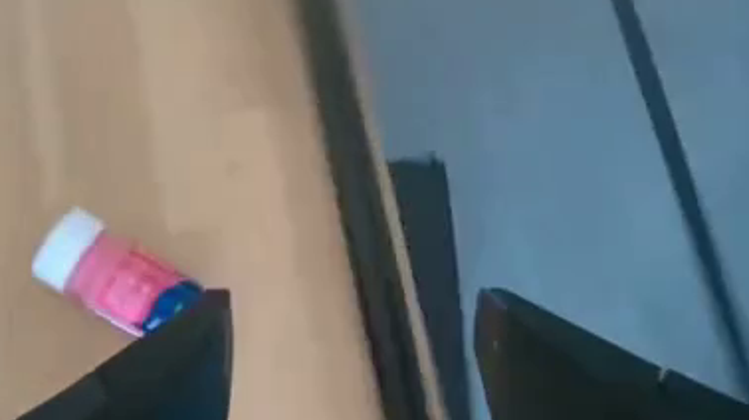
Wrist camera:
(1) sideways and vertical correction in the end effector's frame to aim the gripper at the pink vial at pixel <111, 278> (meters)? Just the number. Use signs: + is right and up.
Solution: (-0.089, -0.072)
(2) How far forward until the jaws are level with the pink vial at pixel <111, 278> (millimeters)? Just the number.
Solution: 170
